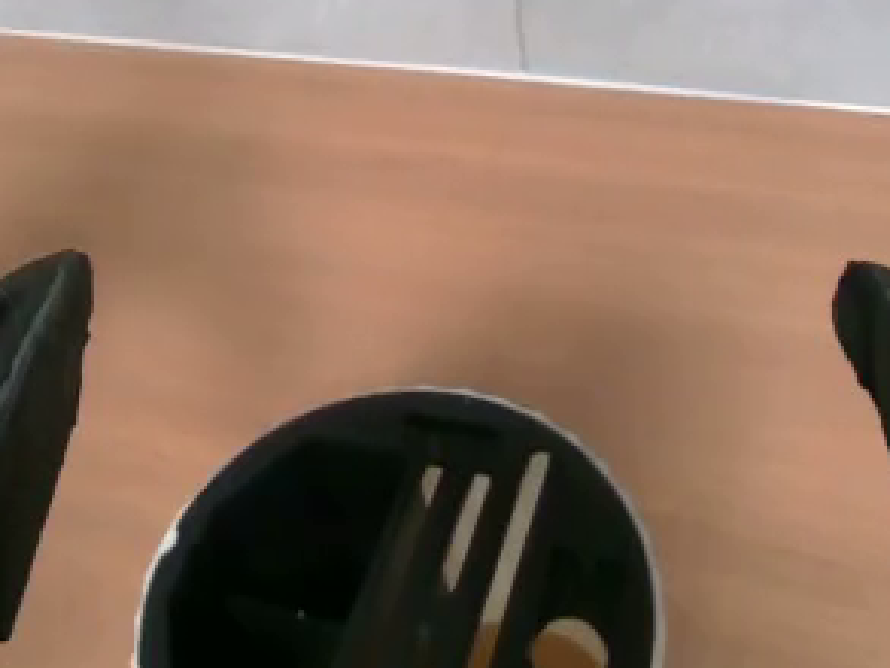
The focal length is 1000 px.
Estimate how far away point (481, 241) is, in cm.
67.8
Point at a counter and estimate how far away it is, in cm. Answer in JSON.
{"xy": [736, 223], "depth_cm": 63.8}
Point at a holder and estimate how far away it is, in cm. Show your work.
Pixel: (159, 657)
Edge pixels: (141, 614), (657, 614)
Size in the image = 657 − 141 = 516 px
Real size ≈ 14.3 cm
Distance = focal length × real size ÷ size in the image = 1000 × 14.3 ÷ 516 = 27.7 cm
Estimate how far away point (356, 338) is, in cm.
62.9
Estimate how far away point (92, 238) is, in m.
0.73
